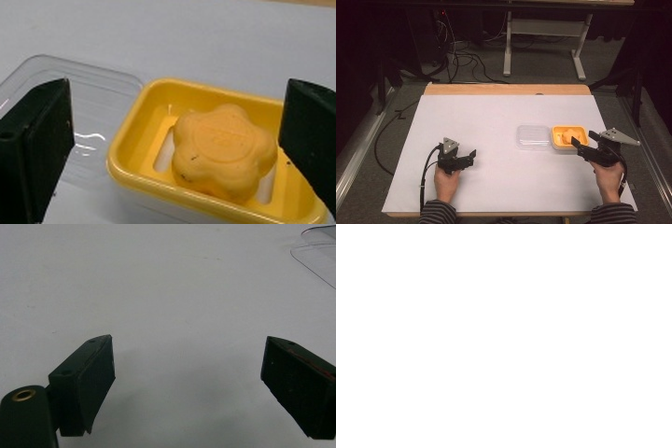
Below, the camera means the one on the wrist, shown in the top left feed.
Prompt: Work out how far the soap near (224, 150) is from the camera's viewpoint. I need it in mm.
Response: 183

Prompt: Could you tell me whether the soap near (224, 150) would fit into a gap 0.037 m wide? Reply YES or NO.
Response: NO

